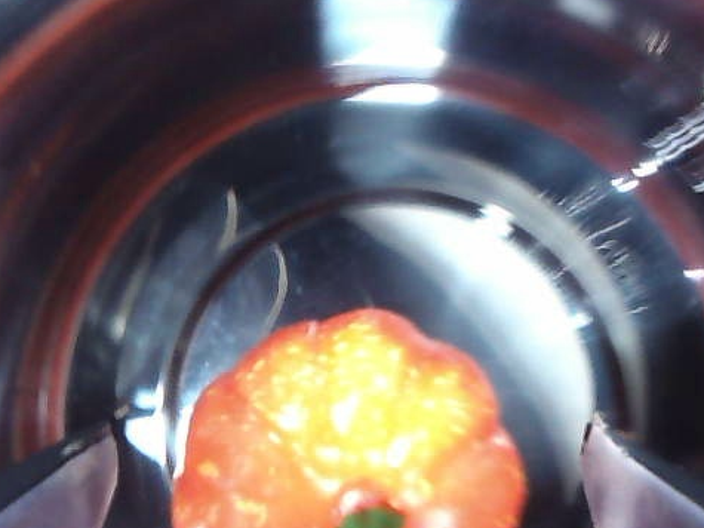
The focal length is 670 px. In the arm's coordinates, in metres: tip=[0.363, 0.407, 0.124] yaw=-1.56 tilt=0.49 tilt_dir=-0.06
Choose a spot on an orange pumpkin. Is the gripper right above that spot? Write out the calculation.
Orange pumpkin: at (349, 462)
Spot straight below the gripper: (350, 439)
Error right in the image ≈ 0.000 m
Error up in the image ≈ -0.005 m
Image right, in the arm's axes = (cos(yaw), sin(yaw)) = (cos(-1.56), sin(-1.56)) = (0.011, -1.000)
Image up, in the arm's axes = (-sin(yaw), cos(yaw)) = (1.000, 0.011)
Move = error right × image right + error up × image up = 0.000 × (0.011, -1.000) + (-0.005) × (1.000, 0.011) = (-0.005, 0.000) m
New position = tip + move = (0.363, 0.407) + (-0.005, 0.000) = (0.358, 0.407) m
Distance to move = √((-0.005)² + 0.000²) = 0.005 m
Lined up (within 0.02 m)? 0.005 < 0.02, so yes
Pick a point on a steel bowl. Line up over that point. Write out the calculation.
Steel bowl: at (488, 134)
Spot straight below the gripper: (350, 439)
Error right in the image ≈ 0.040 m
Error up in the image ≈ 0.083 m
Image right, in the arm's axes = (cos(yaw), sin(yaw)) = (cos(-1.56), sin(-1.56)) = (0.011, -1.000)
Image up, in the arm's axes = (-sin(yaw), cos(yaw)) = (1.000, 0.011)
Move = error right × image right + error up × image up = 0.040 × (0.011, -1.000) + 0.083 × (1.000, 0.011) = (0.083, -0.039) m
New position = tip + move = (0.363, 0.407) + (0.083, -0.039) = (0.446, 0.368) m
Distance to move = √(0.083² + (-0.039)²) = 0.092 m
Lined up already (within 0.02 m)? 0.092 ≥ 0.02, so no
